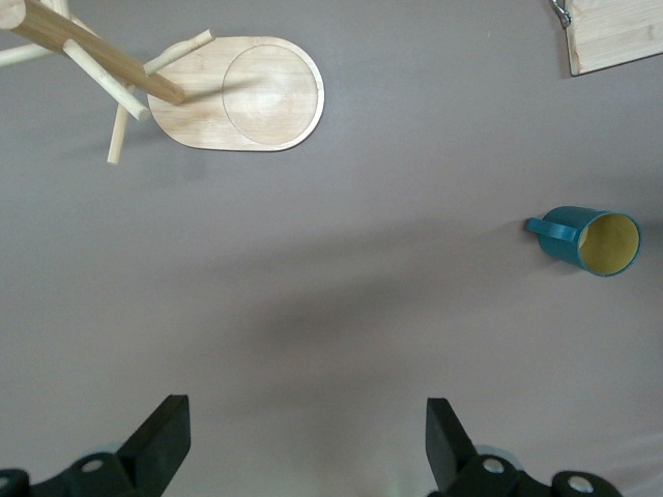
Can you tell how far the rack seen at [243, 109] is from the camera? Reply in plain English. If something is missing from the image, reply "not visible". The rack seen at [243, 109] has a depth from the camera of 505 mm.
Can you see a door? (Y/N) N
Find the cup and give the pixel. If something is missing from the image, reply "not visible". [591, 240]
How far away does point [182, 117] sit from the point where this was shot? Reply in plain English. In this image, the depth of point [182, 117] is roughly 502 mm.
